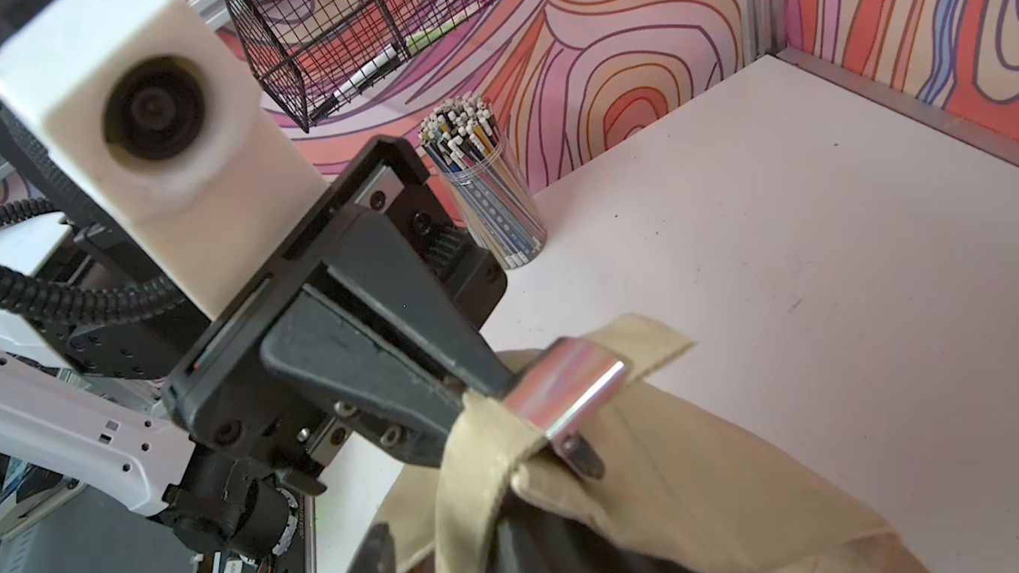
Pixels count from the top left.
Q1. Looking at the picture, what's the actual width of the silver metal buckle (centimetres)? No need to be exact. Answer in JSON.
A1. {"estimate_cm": 2}

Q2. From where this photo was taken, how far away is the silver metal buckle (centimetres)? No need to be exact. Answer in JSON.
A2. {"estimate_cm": 10}

